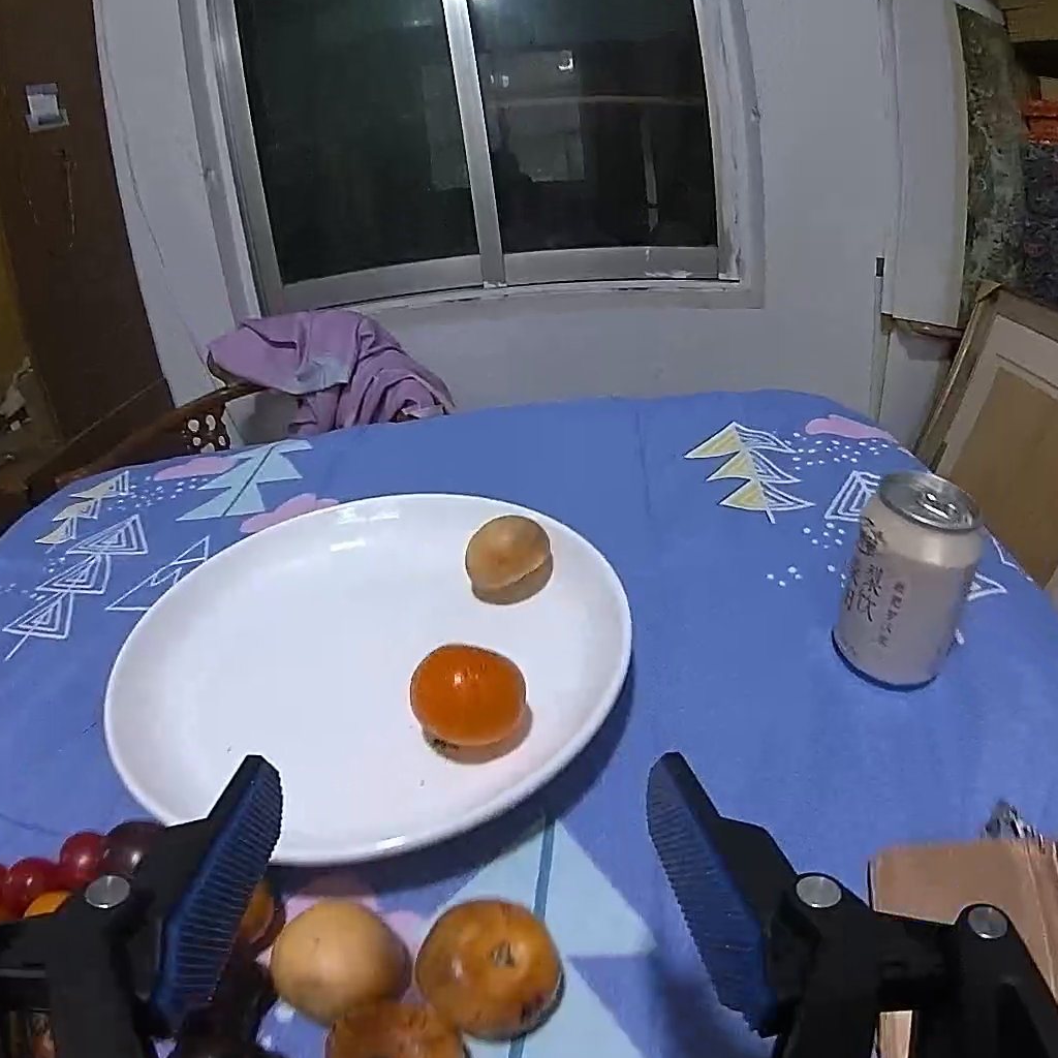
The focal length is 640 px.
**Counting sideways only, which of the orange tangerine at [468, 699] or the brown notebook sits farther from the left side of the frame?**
The brown notebook

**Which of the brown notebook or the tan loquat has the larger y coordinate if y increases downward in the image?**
The brown notebook

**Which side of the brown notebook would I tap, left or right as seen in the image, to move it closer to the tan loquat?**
Right

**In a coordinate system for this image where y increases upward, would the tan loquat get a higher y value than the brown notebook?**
Yes

